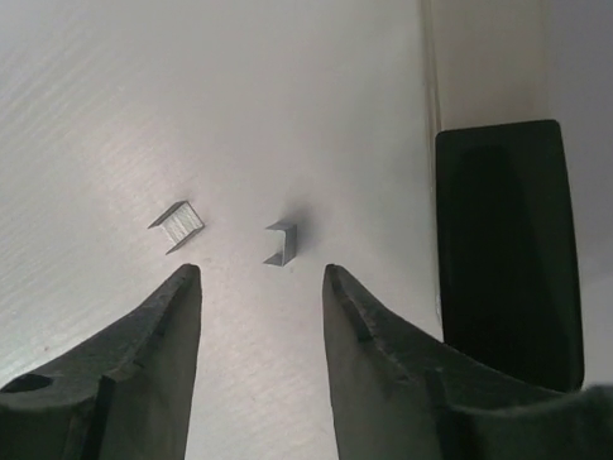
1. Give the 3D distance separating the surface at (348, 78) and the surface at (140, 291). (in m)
0.116 metres
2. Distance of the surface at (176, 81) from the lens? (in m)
Around 0.197 metres.
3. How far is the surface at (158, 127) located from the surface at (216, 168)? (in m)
0.029 metres
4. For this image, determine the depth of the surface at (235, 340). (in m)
Approximately 0.209 metres.
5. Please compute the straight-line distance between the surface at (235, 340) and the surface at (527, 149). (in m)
Estimated: 0.132 metres.
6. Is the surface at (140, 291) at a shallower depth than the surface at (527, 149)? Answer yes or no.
no
